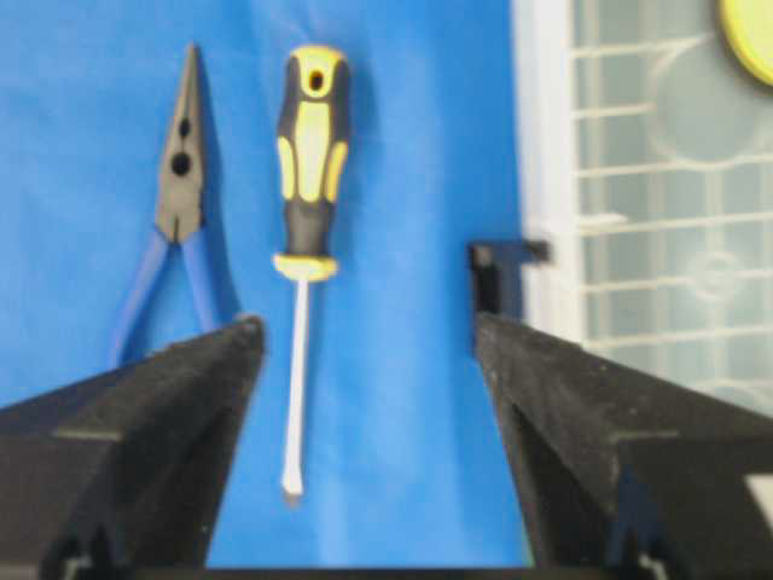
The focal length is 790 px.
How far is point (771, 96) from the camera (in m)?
0.31
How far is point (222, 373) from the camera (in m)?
0.13
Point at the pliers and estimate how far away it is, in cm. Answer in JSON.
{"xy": [179, 206], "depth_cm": 30.0}
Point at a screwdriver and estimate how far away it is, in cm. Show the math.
Position in the image: (312, 134)
Endpoints: (282, 474), (321, 44)
Size in the image = √((321 - 282)² + (474 - 44)²) = 432 px
Real size ≈ 16.8 cm
Depth = focal length × real size / size in the image = 790 × 16.8 / 432 = 30.7 cm
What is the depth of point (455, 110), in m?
0.30
